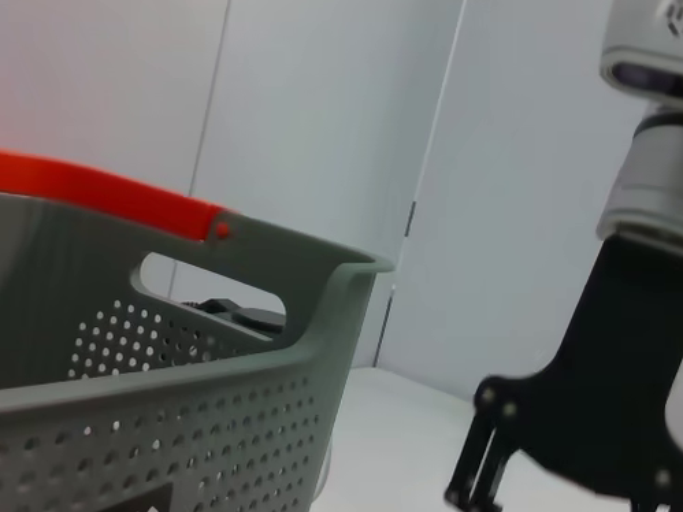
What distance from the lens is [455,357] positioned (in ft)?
3.208

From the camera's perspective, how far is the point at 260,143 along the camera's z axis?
0.717m

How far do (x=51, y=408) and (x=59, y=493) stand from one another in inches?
1.31

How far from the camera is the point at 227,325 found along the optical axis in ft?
1.562

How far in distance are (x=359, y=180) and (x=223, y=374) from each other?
601mm

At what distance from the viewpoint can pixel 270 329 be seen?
1.752 feet

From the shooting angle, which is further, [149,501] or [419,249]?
[419,249]

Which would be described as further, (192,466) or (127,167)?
(127,167)

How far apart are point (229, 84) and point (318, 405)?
1.185 feet

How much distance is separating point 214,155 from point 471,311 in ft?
1.367

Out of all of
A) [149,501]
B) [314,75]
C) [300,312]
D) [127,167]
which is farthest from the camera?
[314,75]

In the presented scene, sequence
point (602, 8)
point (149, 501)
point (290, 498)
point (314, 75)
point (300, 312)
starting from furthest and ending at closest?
point (602, 8) > point (314, 75) > point (300, 312) > point (290, 498) > point (149, 501)

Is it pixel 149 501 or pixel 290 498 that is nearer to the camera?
pixel 149 501

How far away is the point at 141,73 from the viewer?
585mm

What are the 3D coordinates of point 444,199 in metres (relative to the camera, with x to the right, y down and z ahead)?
(0.121, -0.067, 0.983)

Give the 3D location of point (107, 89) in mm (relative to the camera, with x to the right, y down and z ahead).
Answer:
(-156, -111, 564)

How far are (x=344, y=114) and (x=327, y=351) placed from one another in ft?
1.590

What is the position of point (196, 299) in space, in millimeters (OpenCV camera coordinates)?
(-122, 36, 701)

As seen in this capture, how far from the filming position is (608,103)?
90.1cm

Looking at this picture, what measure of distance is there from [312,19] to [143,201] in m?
0.304

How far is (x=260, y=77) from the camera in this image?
0.694m

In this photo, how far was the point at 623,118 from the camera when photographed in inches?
35.23

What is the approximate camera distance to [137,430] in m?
0.268
